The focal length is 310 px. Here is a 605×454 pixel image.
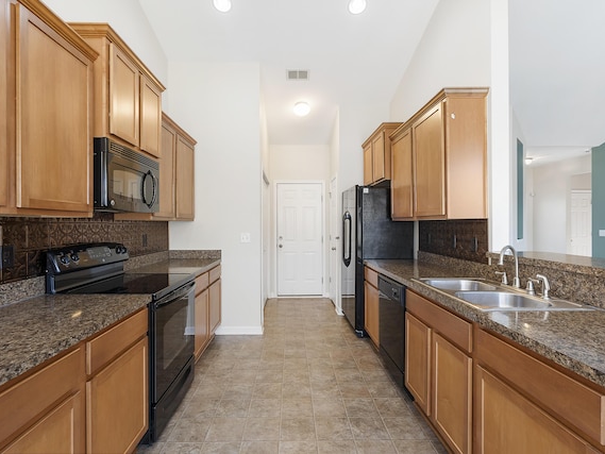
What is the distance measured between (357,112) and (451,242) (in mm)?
2445

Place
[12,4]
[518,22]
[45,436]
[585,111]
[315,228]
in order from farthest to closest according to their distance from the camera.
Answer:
[315,228] > [585,111] > [518,22] > [12,4] > [45,436]

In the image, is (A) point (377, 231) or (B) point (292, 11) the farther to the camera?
(A) point (377, 231)

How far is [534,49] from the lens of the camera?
2.99 m

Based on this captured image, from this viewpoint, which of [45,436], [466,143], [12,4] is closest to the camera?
[45,436]

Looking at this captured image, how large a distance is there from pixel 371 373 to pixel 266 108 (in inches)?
146

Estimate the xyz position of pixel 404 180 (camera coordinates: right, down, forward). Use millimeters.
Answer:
(975, -448, 2978)

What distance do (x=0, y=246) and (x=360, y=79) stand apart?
3.83 metres

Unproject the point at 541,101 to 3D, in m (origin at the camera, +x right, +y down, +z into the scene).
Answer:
(2.89, -1.52, 3.77)

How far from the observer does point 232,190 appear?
3590 millimetres

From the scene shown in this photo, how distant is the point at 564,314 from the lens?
1.32m

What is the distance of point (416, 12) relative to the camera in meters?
3.10

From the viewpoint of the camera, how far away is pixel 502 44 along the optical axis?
2.16 metres

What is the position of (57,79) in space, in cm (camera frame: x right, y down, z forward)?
(-109, -66, 138)

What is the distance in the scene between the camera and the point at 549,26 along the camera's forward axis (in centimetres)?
273

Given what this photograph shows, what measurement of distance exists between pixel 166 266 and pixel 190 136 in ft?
4.85

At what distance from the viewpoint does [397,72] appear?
151 inches

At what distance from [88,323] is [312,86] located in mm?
3731

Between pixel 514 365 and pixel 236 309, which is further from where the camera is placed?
pixel 236 309

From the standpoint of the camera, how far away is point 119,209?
1817 mm

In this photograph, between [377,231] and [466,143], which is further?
[377,231]

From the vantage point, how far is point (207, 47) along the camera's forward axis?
3.38m

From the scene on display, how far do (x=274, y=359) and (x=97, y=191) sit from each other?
7.04 ft
